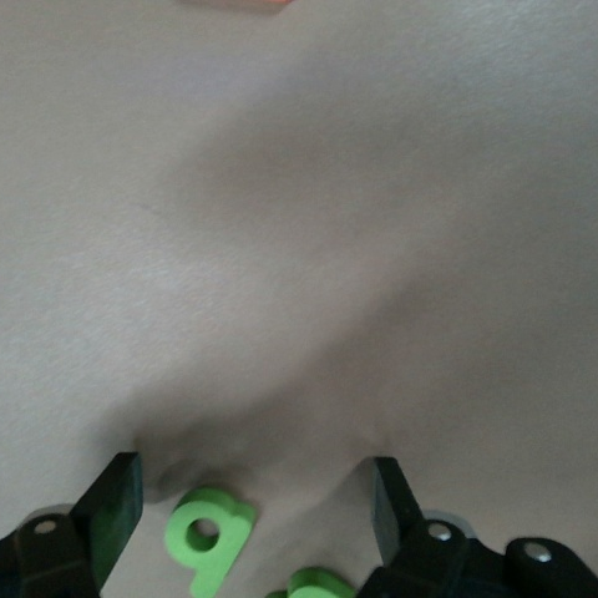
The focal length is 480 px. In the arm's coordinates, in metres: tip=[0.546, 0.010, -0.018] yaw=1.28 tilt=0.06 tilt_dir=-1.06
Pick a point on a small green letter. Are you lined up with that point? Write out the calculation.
Small green letter: pixel (209, 555)
Going straight down, the gripper lands at: (256, 486)
Offset right in the picture ≈ -0.013 m
Offset up in the picture ≈ -0.014 m
Picture right, in the arm's axes = (cos(yaw), sin(yaw)) = (cos(1.28), sin(1.28)) = (0.287, 0.958)
Picture up, in the arm's axes = (-sin(yaw), cos(yaw)) = (-0.958, 0.287)
Move = offset right × picture right + offset up × picture up = -0.013 × (0.287, 0.958) + (-0.014) × (-0.958, 0.287) = (0.010, -0.016) m
Goal = tip + move = (0.546, 0.010) + (0.010, -0.016) = (0.556, -0.006) m
Length of the move = √(0.010² + (-0.016)²) = 0.019 m
Lined up (within 0.02 m)? 0.019 < 0.02, so yes
